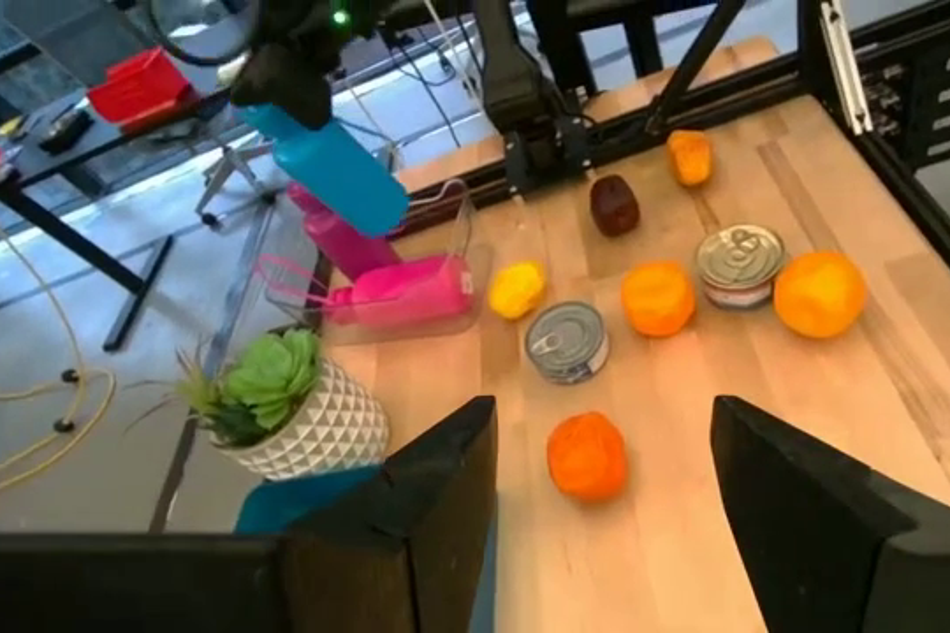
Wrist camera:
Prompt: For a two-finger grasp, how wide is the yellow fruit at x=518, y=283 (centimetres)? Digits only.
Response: 7.1

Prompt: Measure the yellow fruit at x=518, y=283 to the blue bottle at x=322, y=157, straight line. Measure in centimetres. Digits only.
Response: 24.9

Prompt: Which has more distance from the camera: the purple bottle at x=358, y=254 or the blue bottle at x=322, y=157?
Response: purple bottle

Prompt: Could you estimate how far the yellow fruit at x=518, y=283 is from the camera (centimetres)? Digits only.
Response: 66.9

